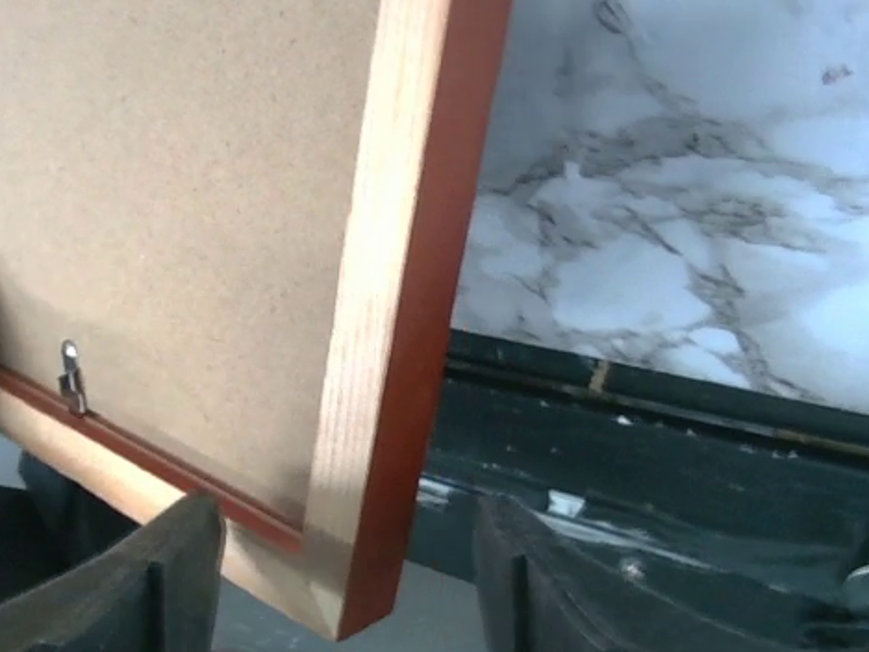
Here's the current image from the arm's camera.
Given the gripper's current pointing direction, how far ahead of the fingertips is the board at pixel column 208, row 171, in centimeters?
7.6 centimeters
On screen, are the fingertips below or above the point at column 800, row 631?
above
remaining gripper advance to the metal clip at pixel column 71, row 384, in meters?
0.062 meters
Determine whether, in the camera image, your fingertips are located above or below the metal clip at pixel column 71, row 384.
below
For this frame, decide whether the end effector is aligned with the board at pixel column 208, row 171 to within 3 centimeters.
no
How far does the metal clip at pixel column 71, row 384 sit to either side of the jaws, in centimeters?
8.3 centimeters to the left
